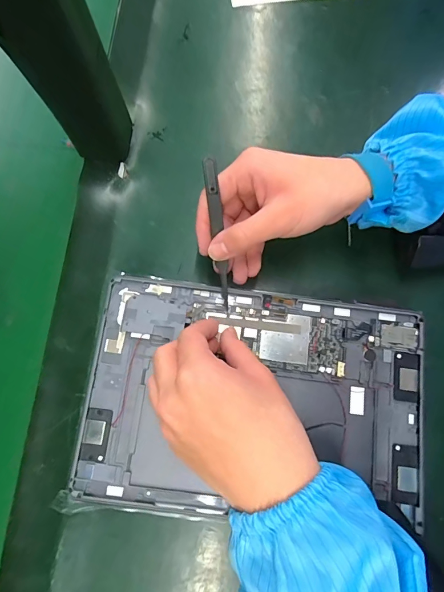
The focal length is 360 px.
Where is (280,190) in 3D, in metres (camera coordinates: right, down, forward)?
(0.041, -0.073, 0.251)

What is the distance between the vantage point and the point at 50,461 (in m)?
0.288

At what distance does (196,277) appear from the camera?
0.323 metres

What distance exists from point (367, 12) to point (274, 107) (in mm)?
176

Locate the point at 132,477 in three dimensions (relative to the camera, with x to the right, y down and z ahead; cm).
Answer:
(-6.6, 13.3, 26.6)

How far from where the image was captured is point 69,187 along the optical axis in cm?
33.8

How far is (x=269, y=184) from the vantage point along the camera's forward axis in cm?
25.2

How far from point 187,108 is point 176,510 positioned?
35.4 cm

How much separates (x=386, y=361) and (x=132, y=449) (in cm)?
20.7

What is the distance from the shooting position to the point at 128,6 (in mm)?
385

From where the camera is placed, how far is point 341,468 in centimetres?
20.9

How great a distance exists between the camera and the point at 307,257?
33.8cm

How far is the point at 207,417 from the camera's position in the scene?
0.624 feet

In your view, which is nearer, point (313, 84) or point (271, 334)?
point (271, 334)

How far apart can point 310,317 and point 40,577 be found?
0.937ft

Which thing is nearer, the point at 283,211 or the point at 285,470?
the point at 285,470

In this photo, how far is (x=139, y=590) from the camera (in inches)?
10.74

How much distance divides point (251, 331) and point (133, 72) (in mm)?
301

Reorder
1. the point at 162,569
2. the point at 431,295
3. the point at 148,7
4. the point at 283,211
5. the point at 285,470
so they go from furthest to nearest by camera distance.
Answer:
the point at 148,7, the point at 431,295, the point at 162,569, the point at 283,211, the point at 285,470

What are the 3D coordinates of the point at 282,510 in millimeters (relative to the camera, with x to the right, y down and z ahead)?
(30, 105, 177)

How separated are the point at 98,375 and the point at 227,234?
5.80 inches

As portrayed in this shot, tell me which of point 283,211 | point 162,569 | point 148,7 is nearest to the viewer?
point 283,211

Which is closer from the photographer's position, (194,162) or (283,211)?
(283,211)
